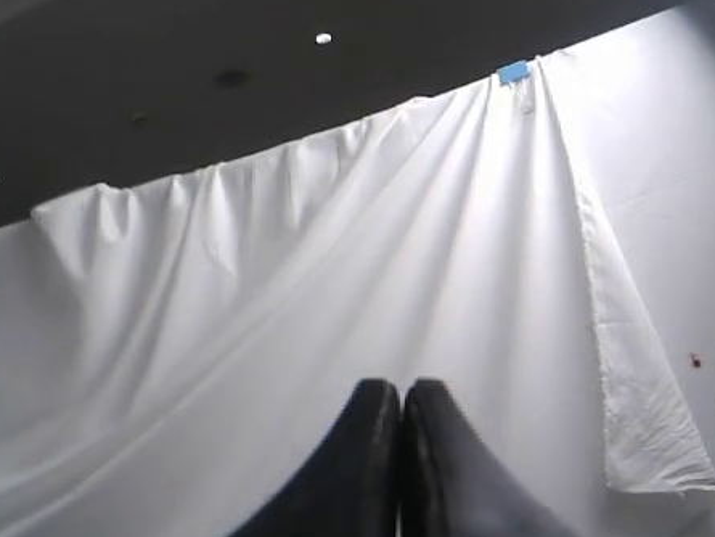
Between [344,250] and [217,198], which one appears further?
[217,198]

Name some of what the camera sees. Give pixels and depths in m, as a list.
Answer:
- white curtain (200, 304): 1.362 m

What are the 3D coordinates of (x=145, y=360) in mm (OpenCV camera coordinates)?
(-358, 156, 1363)

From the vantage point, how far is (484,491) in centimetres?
8.3

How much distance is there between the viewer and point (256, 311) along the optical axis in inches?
51.99

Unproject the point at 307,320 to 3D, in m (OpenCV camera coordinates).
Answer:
(-0.081, 0.085, 1.295)

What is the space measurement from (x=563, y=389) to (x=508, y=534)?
115.1 centimetres

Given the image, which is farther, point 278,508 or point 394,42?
point 394,42

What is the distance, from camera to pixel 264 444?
1285 mm

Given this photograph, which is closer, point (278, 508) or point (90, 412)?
point (278, 508)

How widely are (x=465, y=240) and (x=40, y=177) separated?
318.7 centimetres

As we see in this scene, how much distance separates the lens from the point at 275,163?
54.12 inches

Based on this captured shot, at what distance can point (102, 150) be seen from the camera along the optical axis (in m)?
3.696

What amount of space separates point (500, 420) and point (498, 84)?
53.7 cm

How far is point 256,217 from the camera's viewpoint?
1370 mm

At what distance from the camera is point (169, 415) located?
1320 millimetres

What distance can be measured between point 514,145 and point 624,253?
0.800 feet

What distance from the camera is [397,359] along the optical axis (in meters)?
1.253
